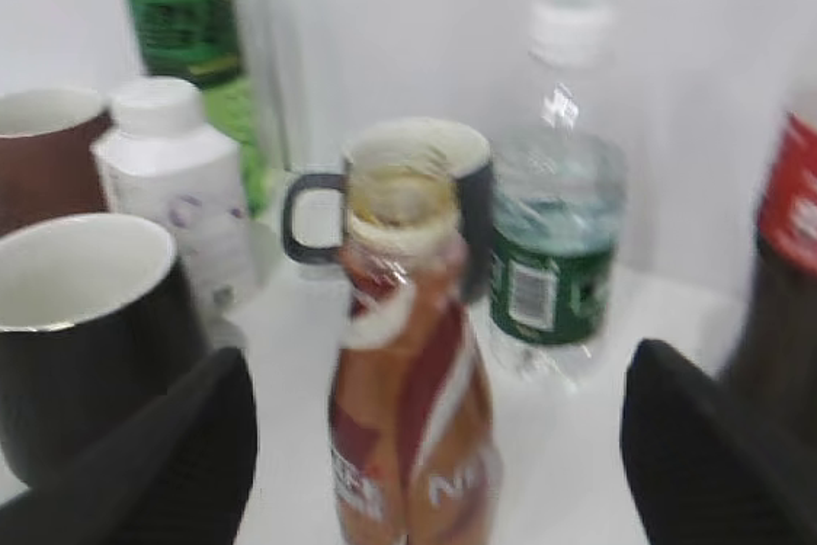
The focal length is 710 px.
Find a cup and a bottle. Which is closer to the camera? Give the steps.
Cup: pixel (89, 319), depth ≈ 24.6 cm
Bottle: pixel (560, 178), depth ≈ 29.5 cm
Depths: 24.6 < 29.5
Closer to the camera: cup
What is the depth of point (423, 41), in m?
0.431
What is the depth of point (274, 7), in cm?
47.9
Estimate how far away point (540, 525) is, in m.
0.277
